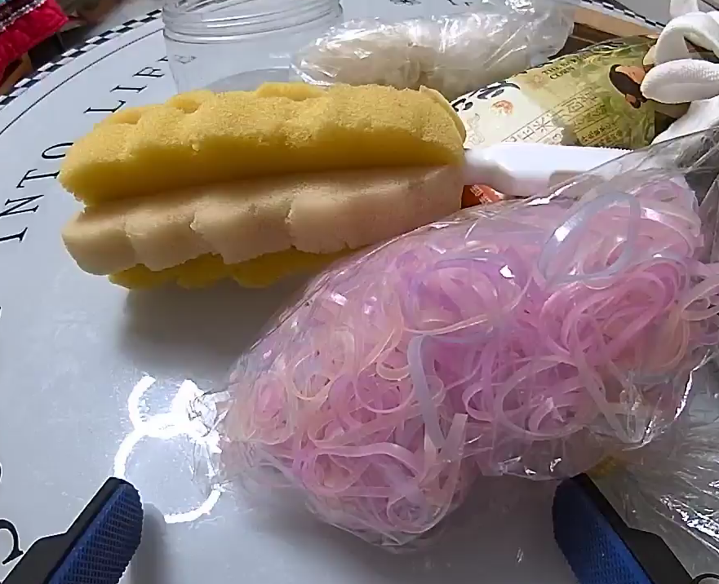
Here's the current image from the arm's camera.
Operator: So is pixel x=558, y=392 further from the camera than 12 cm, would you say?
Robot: No
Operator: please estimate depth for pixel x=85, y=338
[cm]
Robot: 14.0 cm
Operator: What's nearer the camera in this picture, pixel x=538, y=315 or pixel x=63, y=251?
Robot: Pixel x=538, y=315
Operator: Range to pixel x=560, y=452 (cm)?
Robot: 8.5 cm
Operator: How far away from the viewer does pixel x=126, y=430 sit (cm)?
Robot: 12.0 cm
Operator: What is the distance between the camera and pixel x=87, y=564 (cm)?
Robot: 7.5 cm
